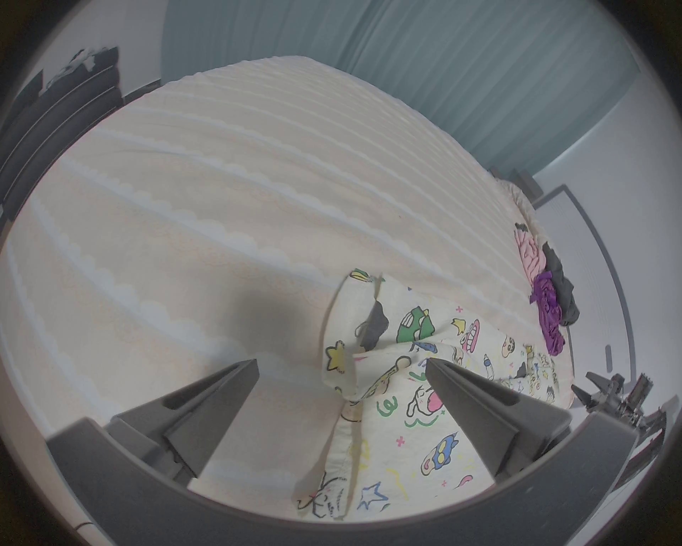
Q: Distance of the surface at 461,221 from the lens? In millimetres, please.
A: Relative to the camera, the surface at 461,221 sits at a depth of 332 mm.
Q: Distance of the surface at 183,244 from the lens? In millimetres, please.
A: Relative to the camera, the surface at 183,244 sits at a depth of 117 mm.
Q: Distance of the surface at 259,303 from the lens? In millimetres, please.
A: Relative to the camera, the surface at 259,303 sits at a depth of 125 mm.
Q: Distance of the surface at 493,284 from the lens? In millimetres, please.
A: Relative to the camera, the surface at 493,284 sits at a depth of 291 mm.
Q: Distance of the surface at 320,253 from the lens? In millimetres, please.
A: Relative to the camera, the surface at 320,253 sits at a depth of 164 mm.
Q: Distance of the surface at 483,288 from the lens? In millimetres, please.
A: Relative to the camera, the surface at 483,288 sits at a depth of 266 mm.
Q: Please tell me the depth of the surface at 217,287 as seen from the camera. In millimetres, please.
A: From where the picture was taken, the surface at 217,287 is about 117 mm away.
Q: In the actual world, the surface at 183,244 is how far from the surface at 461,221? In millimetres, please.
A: The straight-line distance between the surface at 183,244 and the surface at 461,221 is 438 mm.
